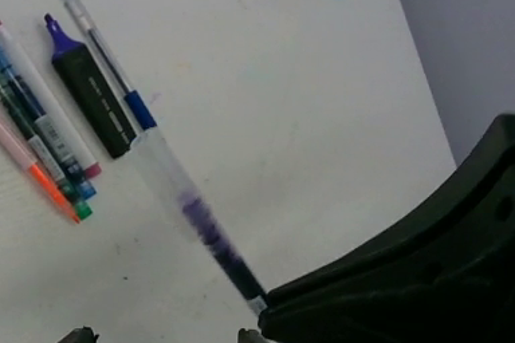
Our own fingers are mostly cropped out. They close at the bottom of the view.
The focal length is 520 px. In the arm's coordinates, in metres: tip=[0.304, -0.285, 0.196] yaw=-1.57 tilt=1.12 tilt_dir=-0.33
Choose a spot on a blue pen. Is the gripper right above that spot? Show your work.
Blue pen: pixel (27, 101)
Where the gripper would land: (1, 338)
Offset right in the picture ≈ 0.003 m
Offset up in the picture ≈ 0.141 m
Picture right, in the arm's axes = (cos(yaw), sin(yaw)) = (cos(-1.57), sin(-1.57)) = (0.001, -1.000)
Picture up, in the arm's axes = (-sin(yaw), cos(yaw)) = (1.000, 0.001)
Move = offset right * picture right + offset up * picture up = 0.003 * (0.001, -1.000) + 0.141 * (1.000, 0.001) = (0.141, -0.003) m
Target = tip + move = (0.304, -0.285) + (0.141, -0.003) = (0.445, -0.288) m
Length of the move = sqrt(0.141^2 + (-0.003)^2) = 0.141 m
Lined up (within 0.02 m)? 0.141 >= 0.02, so no
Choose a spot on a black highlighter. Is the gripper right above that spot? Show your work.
Black highlighter: pixel (73, 60)
Where the gripper would land: (1, 338)
Offset right in the picture ≈ 0.028 m
Offset up in the picture ≈ 0.173 m
Picture right, in the arm's axes = (cos(yaw), sin(yaw)) = (cos(-1.57), sin(-1.57)) = (0.001, -1.000)
Picture up, in the arm's axes = (-sin(yaw), cos(yaw)) = (1.000, 0.001)
Move = offset right * picture right + offset up * picture up = 0.028 * (0.001, -1.000) + 0.173 * (1.000, 0.001) = (0.173, -0.028) m
Target = tip + move = (0.304, -0.285) + (0.173, -0.028) = (0.477, -0.313) m
Length of the move = sqrt(0.173^2 + (-0.028)^2) = 0.175 m
Lined up (within 0.02 m)? 0.175 >= 0.02, so no
